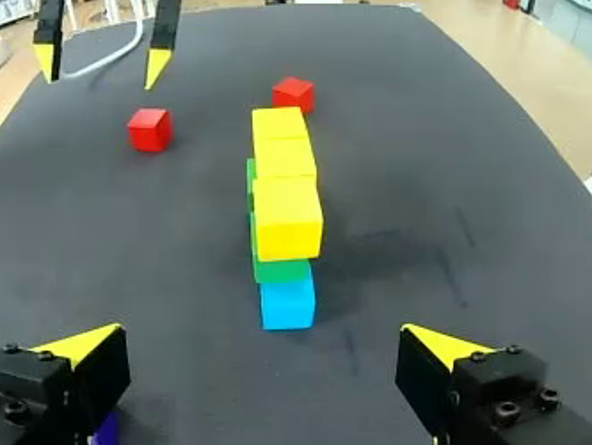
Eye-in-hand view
> Horizontally, relative to the yellow cube located at (287,203), is the small red cube located at (152,123) left or right in the picture?
Left
> Does the yellow cube located at (287,203) measure less than 2 in in width? True or false?
True
> Relative to the photo, should the small red cube located at (152,123) be pushed down or up so it arrives at the yellow cube located at (287,203)?
Down
